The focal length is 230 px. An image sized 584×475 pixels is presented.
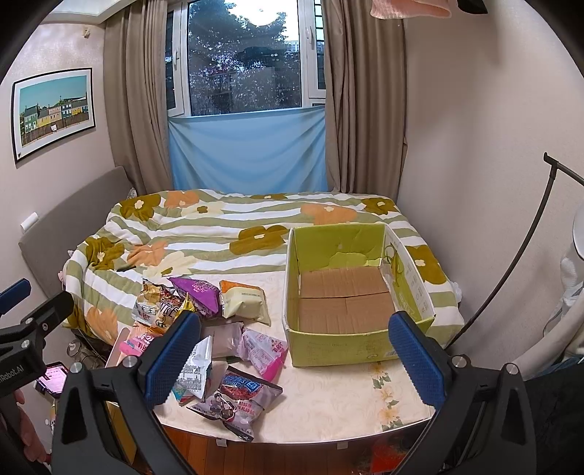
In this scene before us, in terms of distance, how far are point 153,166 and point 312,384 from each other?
1.712m

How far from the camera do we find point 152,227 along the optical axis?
111.1 centimetres

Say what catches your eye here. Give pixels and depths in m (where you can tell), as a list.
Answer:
- black stand pole (516, 258)
- pink packet (265, 350): 0.360 m
- purple bag (198, 292): 0.414 m
- green cardboard box (347, 350): 0.312 m
- small white table (339, 401): 0.304 m

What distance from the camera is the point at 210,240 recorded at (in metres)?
1.031

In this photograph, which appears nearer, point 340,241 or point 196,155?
point 340,241

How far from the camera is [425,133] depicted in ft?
3.363

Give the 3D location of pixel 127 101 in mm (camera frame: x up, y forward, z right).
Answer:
(1093, 1049, -1234)

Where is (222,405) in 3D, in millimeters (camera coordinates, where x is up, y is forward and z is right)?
(-228, 255, -102)

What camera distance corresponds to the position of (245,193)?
5.389ft

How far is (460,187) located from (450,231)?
8.97 inches

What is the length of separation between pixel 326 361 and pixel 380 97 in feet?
5.056

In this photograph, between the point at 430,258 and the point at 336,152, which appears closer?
the point at 430,258

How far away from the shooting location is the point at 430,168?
1.036 metres

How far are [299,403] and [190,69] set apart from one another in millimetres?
1992

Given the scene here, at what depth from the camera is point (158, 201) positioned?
120.9 centimetres

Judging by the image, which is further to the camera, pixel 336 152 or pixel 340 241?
pixel 336 152

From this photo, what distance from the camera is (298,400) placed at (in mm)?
314

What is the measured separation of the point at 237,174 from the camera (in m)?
1.568
